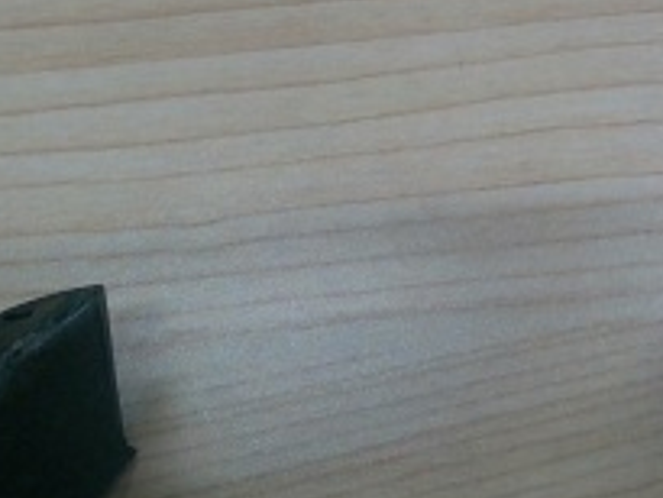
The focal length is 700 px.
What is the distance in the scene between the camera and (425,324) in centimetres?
10.2

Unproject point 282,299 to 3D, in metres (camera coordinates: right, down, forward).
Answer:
(-0.007, 0.008, 0.106)

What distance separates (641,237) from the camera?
0.107m

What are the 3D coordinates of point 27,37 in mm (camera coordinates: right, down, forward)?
(-55, -38, 135)

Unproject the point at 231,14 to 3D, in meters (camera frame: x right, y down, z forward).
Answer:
(-0.018, -0.043, 0.135)

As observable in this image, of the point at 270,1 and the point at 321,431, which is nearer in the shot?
the point at 321,431

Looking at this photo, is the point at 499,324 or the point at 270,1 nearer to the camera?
the point at 499,324

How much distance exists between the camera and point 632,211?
0.109 metres

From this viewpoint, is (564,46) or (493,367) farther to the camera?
(564,46)

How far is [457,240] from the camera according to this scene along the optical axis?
10.9 cm

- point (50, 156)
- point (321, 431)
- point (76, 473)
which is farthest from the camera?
point (50, 156)

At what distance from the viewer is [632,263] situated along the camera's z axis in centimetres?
10.5

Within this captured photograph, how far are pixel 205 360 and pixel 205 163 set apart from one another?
0.034 m

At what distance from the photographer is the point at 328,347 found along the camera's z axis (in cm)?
10.2

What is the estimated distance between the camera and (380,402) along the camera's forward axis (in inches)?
3.83

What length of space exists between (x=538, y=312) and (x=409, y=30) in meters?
0.059

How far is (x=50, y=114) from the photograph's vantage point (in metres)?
0.126

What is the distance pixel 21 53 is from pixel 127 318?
0.191 ft

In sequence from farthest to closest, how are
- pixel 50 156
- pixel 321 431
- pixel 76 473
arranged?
1. pixel 50 156
2. pixel 321 431
3. pixel 76 473

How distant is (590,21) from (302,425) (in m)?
0.090

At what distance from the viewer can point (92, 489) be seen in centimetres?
7.9

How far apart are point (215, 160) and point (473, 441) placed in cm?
6.2

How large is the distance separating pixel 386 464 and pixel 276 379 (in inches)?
0.77
